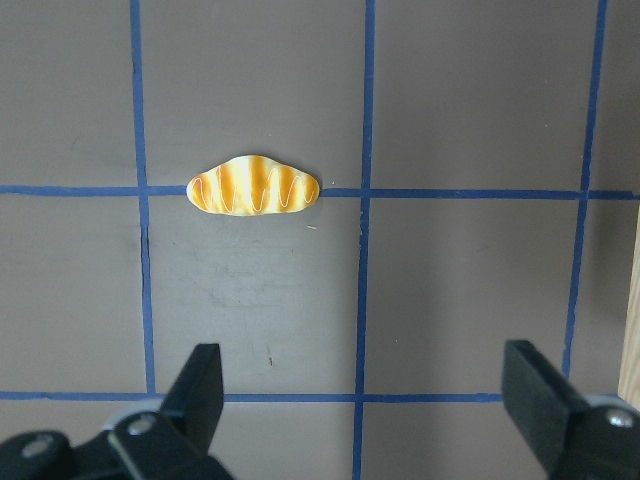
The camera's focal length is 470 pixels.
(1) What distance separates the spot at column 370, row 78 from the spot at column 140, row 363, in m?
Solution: 0.404 meters
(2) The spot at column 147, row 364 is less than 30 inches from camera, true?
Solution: yes
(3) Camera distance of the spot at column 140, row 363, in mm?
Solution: 531 millimeters
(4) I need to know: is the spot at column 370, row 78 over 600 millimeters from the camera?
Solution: no
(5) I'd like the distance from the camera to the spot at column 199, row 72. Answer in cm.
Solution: 48.3 centimeters
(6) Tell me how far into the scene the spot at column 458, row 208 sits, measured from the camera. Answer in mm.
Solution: 510 millimeters
